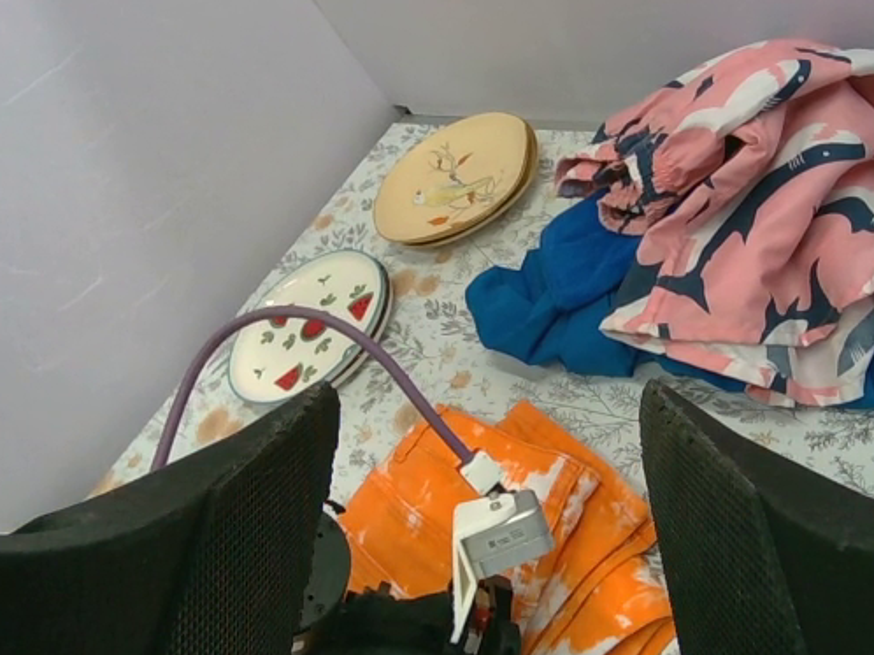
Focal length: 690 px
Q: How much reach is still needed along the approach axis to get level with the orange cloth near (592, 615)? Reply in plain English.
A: For the fingertips to be even with the orange cloth near (592, 615), the arm must advance 43 mm.
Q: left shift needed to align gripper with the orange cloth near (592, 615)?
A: no
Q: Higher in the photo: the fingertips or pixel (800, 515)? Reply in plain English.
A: The fingertips are higher in the photo.
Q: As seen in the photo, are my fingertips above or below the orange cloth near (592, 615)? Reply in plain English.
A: The fingertips appear above the orange cloth near (592, 615) in the photo.
